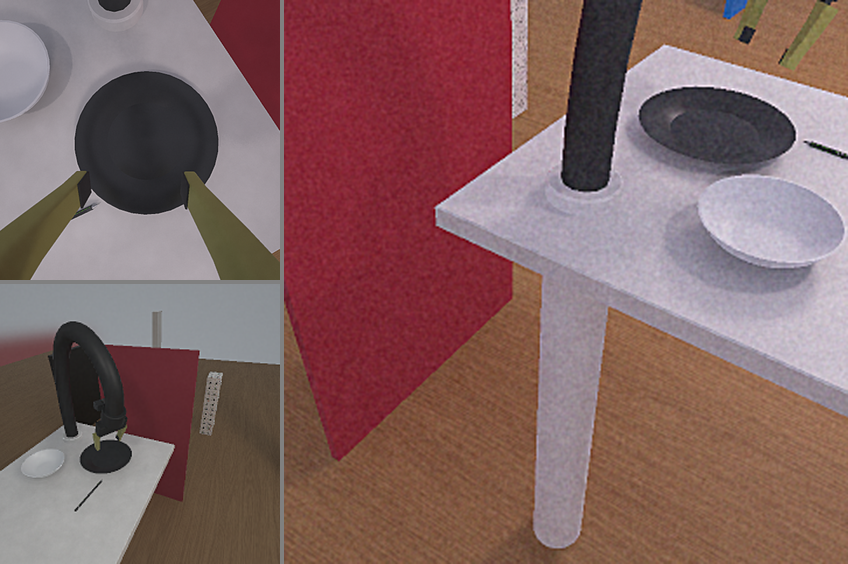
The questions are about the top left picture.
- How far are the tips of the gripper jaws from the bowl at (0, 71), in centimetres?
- 30.0 cm
